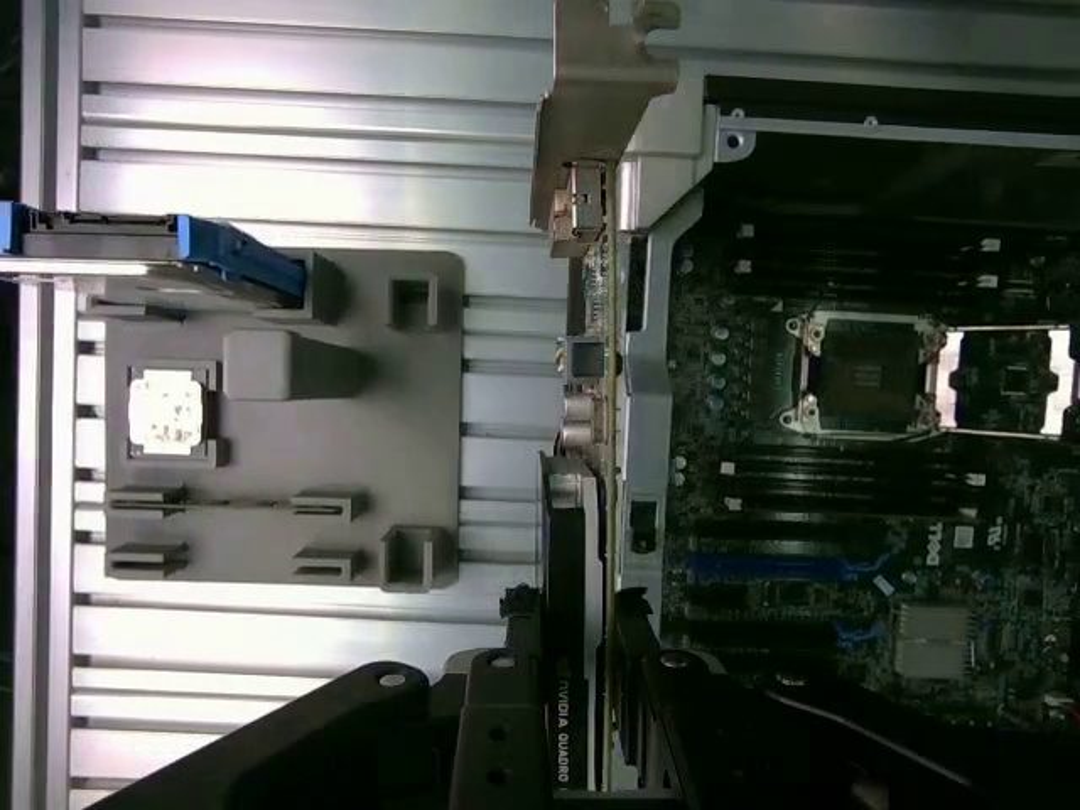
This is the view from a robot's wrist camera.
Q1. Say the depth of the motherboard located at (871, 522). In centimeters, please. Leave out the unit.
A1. 40.1

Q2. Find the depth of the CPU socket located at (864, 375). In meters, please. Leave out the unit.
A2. 0.396

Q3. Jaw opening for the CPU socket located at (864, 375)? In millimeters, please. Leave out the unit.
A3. 83

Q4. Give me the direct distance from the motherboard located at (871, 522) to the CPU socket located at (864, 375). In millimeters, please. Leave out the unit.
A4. 89

